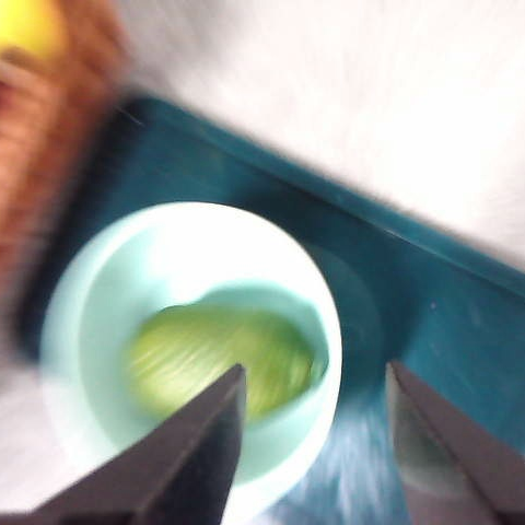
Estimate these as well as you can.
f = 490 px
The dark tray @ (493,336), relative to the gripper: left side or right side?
right
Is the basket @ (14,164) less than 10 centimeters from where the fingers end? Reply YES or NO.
NO
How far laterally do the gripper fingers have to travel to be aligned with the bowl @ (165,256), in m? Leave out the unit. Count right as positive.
-0.066
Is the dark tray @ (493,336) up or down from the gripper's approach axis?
down
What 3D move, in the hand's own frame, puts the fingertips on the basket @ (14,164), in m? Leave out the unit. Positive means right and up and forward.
-0.140, 0.030, 0.128
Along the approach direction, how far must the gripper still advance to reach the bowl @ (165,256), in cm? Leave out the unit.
10.1
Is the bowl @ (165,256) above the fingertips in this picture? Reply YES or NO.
YES
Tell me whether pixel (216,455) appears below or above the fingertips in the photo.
below
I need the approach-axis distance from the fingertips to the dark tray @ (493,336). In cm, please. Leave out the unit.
8.3
